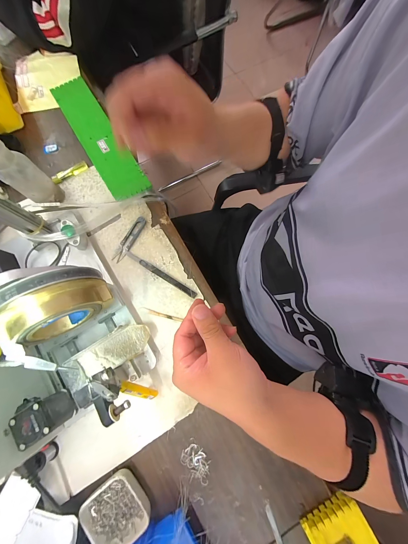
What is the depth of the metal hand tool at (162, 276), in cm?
40.3
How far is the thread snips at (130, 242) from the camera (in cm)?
42.0
